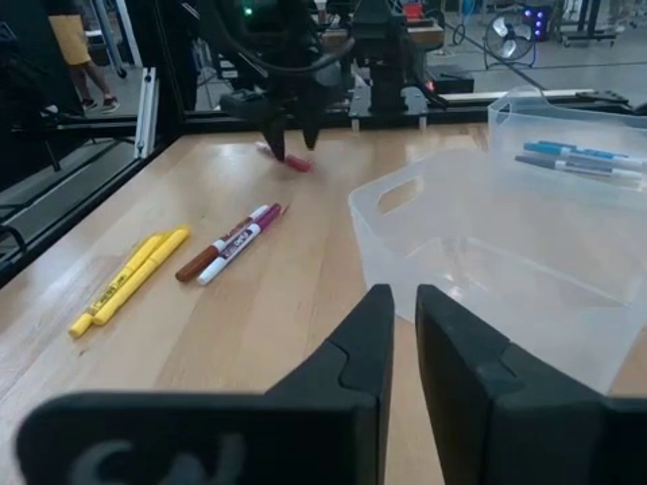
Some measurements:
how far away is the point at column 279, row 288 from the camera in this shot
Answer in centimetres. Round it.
37 centimetres
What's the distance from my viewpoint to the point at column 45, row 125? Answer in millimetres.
838 millimetres
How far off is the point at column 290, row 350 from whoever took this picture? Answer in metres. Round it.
0.30 metres
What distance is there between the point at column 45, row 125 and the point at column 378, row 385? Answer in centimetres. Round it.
96 centimetres
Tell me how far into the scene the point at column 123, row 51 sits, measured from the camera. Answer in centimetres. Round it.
78 centimetres
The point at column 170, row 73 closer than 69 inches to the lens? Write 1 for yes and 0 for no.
1
